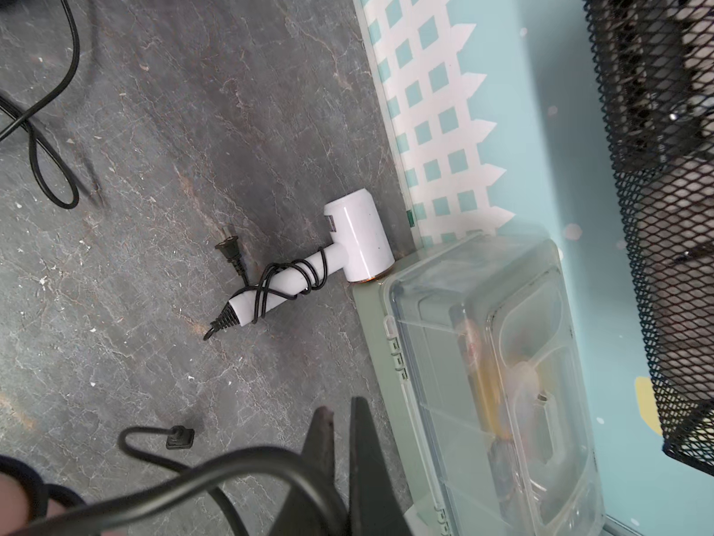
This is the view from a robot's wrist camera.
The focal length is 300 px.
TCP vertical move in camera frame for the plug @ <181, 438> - Down
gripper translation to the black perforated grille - Right: 188 millimetres / up: 108 millimetres / forward: 131 millimetres
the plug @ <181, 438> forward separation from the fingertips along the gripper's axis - 164 millimetres
